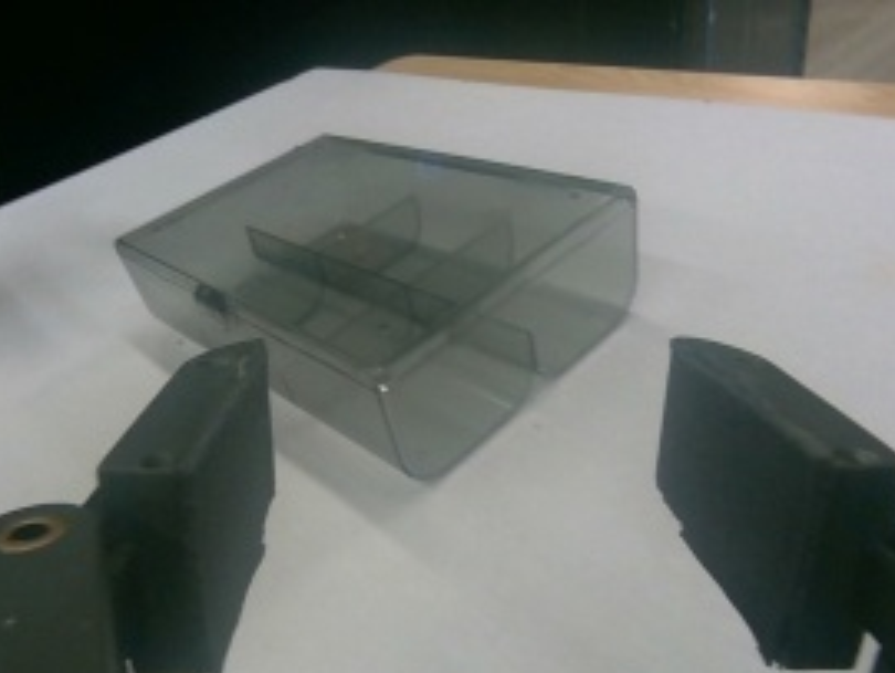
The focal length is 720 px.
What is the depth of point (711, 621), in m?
0.17
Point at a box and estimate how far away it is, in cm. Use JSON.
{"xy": [449, 227], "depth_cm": 32.9}
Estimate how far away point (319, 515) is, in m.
0.23
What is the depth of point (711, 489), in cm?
8.9
